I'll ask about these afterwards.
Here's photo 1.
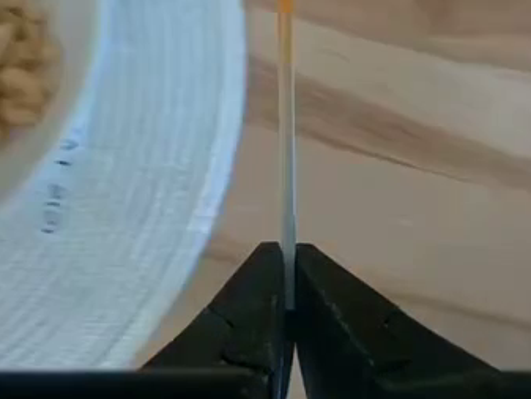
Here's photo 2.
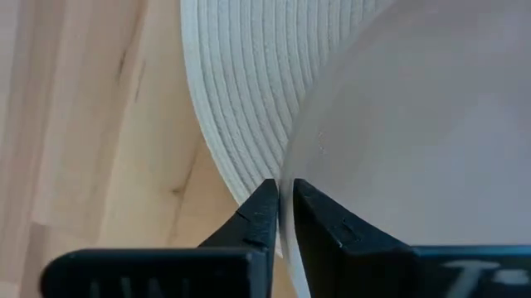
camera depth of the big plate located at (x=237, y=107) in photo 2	14 cm.
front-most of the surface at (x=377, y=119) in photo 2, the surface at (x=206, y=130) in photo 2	The surface at (x=377, y=119) in photo 2.
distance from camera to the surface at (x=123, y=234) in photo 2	16 cm.
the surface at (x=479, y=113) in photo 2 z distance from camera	13 cm.
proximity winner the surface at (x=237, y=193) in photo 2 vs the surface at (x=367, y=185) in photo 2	The surface at (x=367, y=185) in photo 2.
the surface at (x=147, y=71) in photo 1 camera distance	18 cm.
